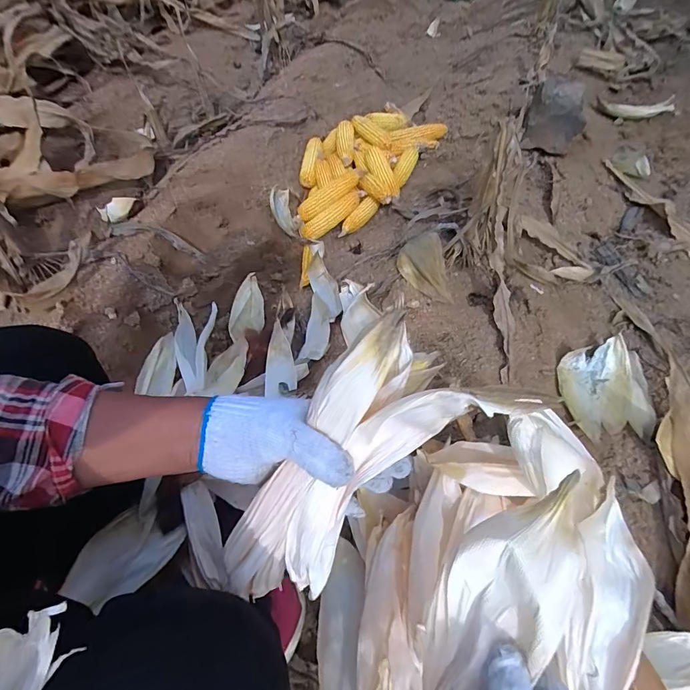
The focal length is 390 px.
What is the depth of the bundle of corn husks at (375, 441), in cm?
27.9
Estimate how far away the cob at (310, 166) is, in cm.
112.8
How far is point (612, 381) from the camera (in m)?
0.693
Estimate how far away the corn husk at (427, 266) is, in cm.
78.7
